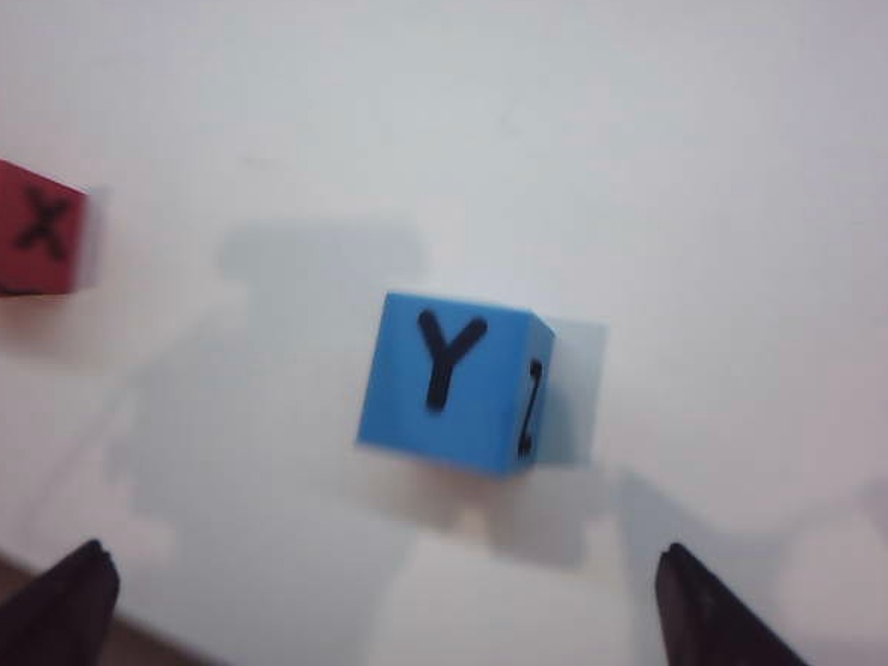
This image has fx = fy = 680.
To drag a selection box from the center of the blue block @ <456, 379> to the center of the red block @ <18, 227> in top-origin pixel coordinates, would the y displacement be positive or negative?
A. negative
B. positive
-> A
Which would be the incorrect pick if the instruction was 'take the one on the right in this view', the red block @ <18, 227> or the blue block @ <456, 379>?
A. the red block
B. the blue block
-> A
Would pushing the blue block @ <456, 379> away from the red block @ <18, 227> send it rightward in this image?
A. no
B. yes
-> B
